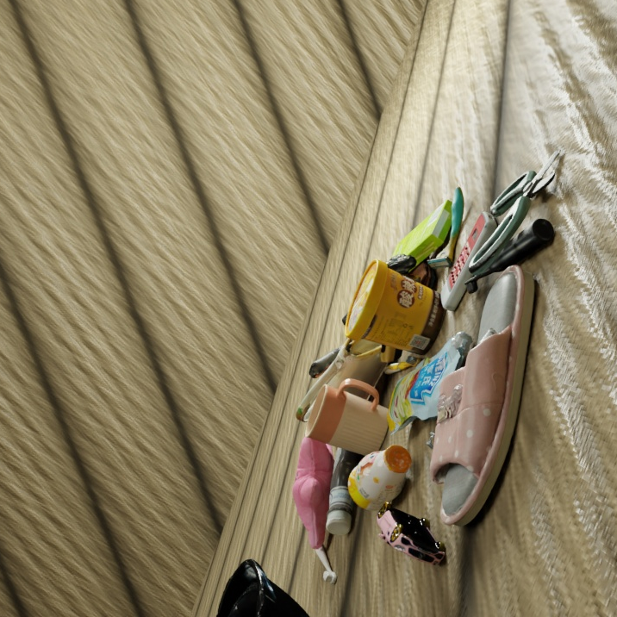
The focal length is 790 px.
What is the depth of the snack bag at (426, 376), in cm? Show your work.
Endpoints: (471, 336), (391, 432)
Actual size ≈ 15.4 cm
Size in pixels = √((471 - 391)² + (432 - 336)²) = 125 px
Distance = focal length · actual size / size in pixels = 790 · 15.4 / 125 = 97.3 cm
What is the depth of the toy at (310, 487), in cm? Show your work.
Endpoints: (324, 442), (312, 548)
Actual size ≈ 17.5 cm
Size in pixels = √((324 - 312)² + (548 - 442)²) = 107 px
Distance = focal length · actual size / size in pixels = 790 · 17.5 / 107 = 129.2 cm
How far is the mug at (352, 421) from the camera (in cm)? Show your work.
Endpoints: (313, 404), (388, 429)
Actual size ≈ 11.8 cm
Size in pixels = √((388 - 313)² + (429 - 404)²) = 79 px
Distance = focal length · actual size / size in pixels = 790 · 11.8 / 79 = 118.0 cm
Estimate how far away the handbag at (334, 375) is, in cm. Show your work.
Endpoints: (296, 411), (385, 365)
Actual size ≈ 16.3 cm
Size in pixels = √((385 - 296)² + (411 - 365)²) = 100 px
Distance = focal length · actual size / size in pixels = 790 · 16.3 / 100 = 128.8 cm
